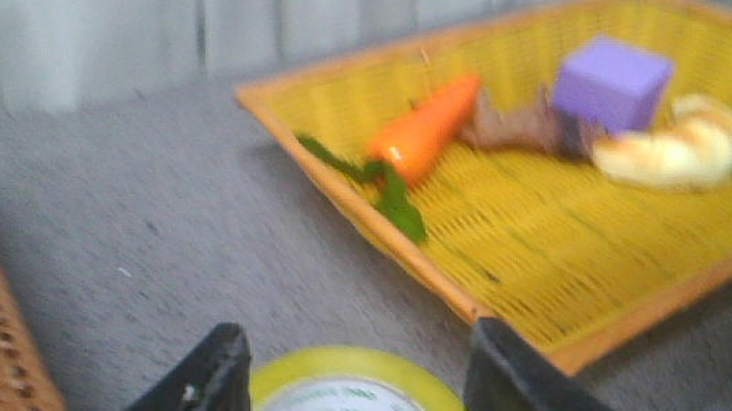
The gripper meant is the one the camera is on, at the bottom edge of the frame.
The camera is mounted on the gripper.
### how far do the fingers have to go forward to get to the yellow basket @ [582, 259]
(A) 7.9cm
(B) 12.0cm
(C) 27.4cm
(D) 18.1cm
(C) 27.4cm

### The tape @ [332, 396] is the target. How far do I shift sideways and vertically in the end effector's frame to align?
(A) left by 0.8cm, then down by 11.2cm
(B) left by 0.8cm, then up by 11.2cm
(A) left by 0.8cm, then down by 11.2cm

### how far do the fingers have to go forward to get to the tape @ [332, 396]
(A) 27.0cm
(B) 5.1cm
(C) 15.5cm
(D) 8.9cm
(C) 15.5cm

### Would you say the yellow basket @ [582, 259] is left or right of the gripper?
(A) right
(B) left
(A) right

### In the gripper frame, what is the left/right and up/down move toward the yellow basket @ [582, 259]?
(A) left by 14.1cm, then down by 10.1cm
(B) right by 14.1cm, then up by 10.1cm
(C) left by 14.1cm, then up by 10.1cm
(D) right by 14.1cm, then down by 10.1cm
(D) right by 14.1cm, then down by 10.1cm

